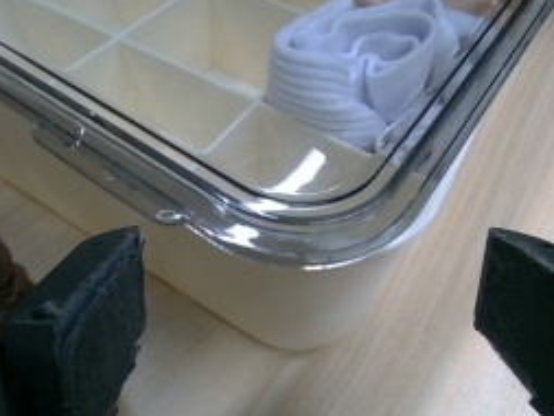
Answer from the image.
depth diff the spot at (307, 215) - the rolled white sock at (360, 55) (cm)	-5
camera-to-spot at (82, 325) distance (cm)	6
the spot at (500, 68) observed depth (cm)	15
